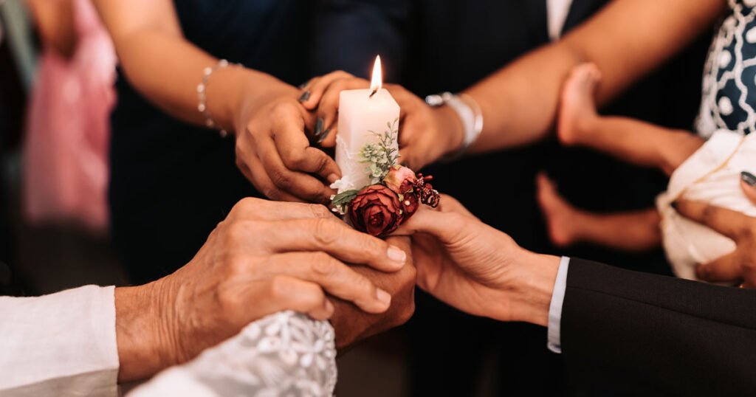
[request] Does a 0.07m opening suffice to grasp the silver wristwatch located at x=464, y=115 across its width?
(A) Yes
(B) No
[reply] (A) Yes
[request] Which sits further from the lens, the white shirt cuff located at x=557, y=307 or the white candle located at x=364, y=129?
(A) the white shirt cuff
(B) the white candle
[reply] (A) the white shirt cuff
